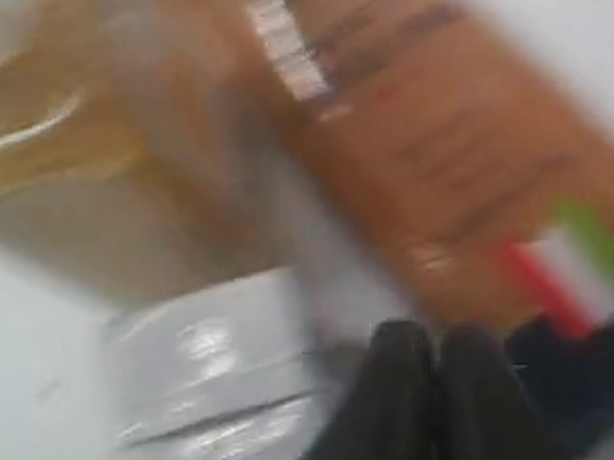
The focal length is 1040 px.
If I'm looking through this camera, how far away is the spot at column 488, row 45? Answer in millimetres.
348mm
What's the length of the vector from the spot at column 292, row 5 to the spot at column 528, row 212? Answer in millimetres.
112mm
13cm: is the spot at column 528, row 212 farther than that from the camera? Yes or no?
yes
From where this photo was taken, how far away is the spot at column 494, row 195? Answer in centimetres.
32.3cm
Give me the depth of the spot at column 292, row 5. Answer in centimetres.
36.0cm
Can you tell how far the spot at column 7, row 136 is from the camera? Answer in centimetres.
23.3cm
